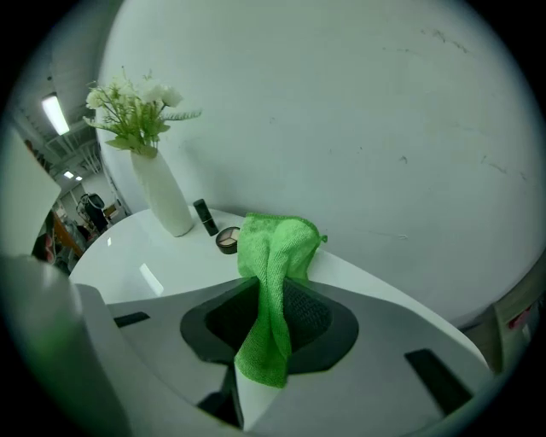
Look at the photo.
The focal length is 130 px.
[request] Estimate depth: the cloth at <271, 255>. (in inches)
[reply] about 4.3 inches
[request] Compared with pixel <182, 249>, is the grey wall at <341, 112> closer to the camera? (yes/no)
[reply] yes
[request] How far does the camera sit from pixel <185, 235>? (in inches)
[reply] about 10.1 inches
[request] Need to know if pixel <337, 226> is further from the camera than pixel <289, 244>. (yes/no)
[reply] yes
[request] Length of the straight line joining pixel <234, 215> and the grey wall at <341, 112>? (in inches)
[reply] about 10.8 inches
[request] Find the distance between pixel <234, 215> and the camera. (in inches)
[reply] about 11.5 inches
